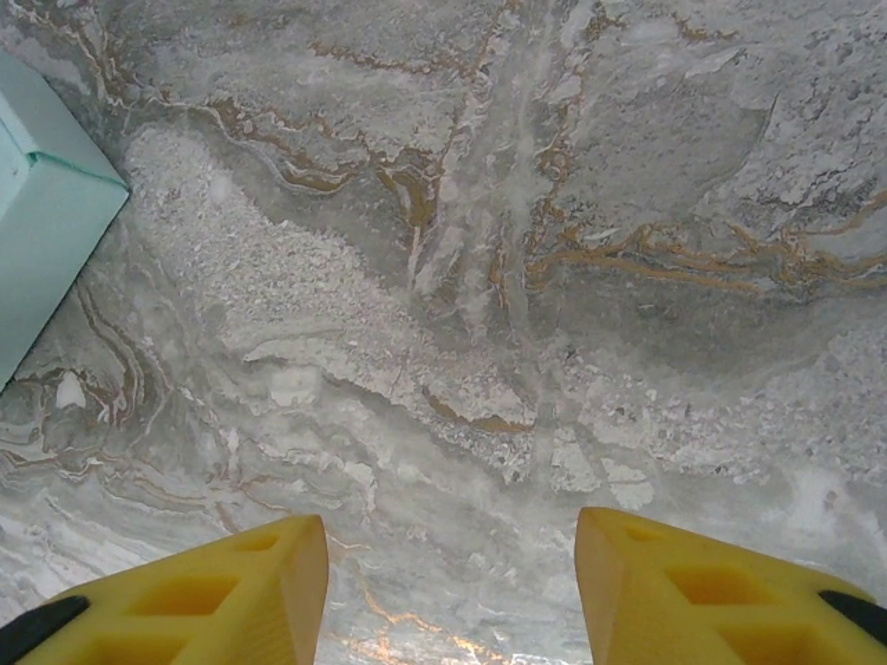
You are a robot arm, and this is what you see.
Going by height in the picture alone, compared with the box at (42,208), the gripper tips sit lower.
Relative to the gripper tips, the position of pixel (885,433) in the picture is higher.
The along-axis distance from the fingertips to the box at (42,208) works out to 16 centimeters.
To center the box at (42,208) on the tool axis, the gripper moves 17 centimeters to the left and 2 centimeters up.
